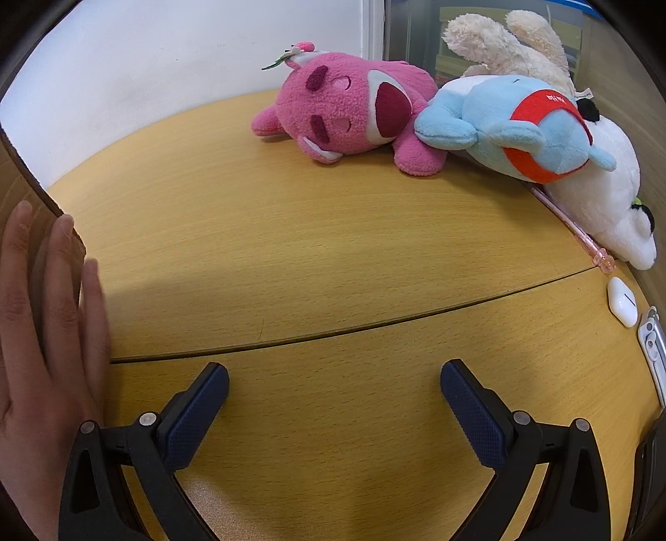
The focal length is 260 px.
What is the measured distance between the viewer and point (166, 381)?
103 millimetres

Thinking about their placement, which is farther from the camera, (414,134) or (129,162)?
(129,162)

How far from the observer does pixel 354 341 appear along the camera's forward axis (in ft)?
0.382

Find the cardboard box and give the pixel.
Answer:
[25, 196]

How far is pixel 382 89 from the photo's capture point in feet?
0.542

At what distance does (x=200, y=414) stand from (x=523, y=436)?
4.21 inches

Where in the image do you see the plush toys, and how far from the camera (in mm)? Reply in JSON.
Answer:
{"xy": [354, 112], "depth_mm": 172}

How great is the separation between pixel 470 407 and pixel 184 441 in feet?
0.319

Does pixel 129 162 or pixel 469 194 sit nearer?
pixel 469 194

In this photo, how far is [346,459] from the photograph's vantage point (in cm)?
8.5

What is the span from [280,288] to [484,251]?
134 millimetres

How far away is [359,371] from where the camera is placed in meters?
0.108

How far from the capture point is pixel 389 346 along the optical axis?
114 mm

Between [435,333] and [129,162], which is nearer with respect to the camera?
[435,333]

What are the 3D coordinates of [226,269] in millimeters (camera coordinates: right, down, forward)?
(-65, -11, 146)

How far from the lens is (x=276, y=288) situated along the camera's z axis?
0.136 m

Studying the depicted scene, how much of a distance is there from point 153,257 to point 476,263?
0.226m

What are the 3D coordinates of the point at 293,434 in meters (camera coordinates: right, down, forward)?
(-0.016, 0.060, 0.092)

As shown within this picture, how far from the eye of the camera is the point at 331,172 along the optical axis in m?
0.211
